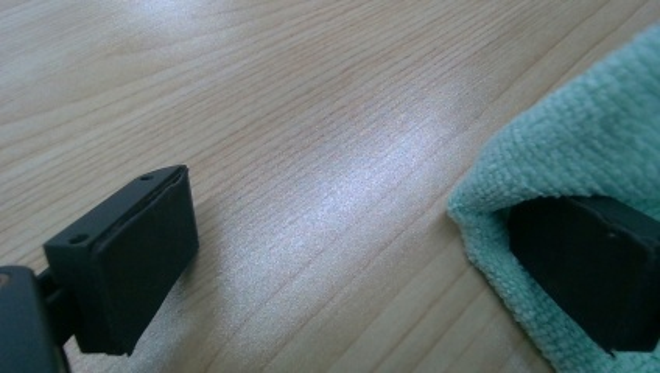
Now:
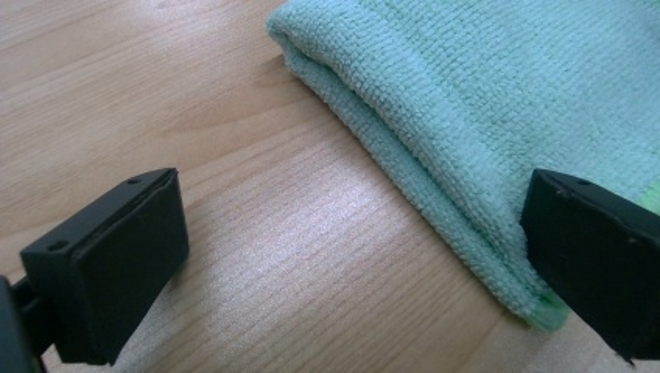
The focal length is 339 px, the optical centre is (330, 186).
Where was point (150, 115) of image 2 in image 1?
[94, 43]
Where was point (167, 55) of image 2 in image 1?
out of view
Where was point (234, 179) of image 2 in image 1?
[165, 90]
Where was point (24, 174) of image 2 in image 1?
out of view
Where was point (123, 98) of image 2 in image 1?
[71, 29]
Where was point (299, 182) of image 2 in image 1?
[222, 91]
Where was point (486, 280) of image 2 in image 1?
moved
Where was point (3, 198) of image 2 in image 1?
out of view
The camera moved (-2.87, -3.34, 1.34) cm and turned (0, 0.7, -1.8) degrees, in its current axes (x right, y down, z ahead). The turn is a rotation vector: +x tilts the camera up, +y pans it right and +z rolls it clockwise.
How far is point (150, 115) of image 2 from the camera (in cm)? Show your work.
Match in image 1: (94, 43)
Lens distortion: small
Corrected for the turn = (94, 43) rotated by (0, -0.7, 1.8) degrees = (92, 34)
Shift in y = 34 - 115 = -81 px
Pixels from centre = 34 - 186 = -152 px
Depth = (focal length * move down - pixels from centre * move ahead) / shift = (339 * (-3.34) - (-152) * 1.34) / (-81) = (-1132.26 - (-203.68)) / (-81) = -928.58 / (-81) = 11.5 cm
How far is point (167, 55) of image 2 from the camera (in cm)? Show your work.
Match in image 1: out of view, so can't triangulate
Estimated depth ~ 12.2 cm
